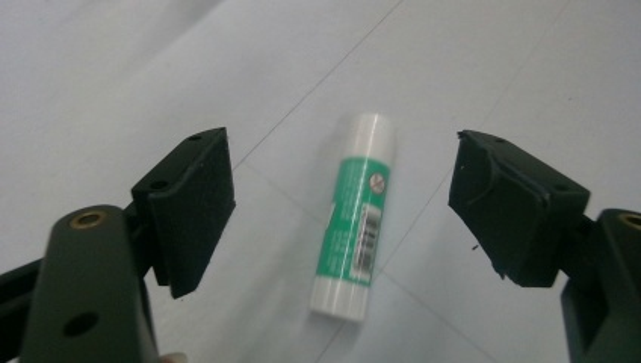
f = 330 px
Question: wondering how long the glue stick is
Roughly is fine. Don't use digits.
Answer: nine centimetres

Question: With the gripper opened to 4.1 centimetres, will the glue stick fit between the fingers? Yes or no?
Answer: yes

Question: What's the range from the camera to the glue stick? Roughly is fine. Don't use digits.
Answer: fourteen centimetres

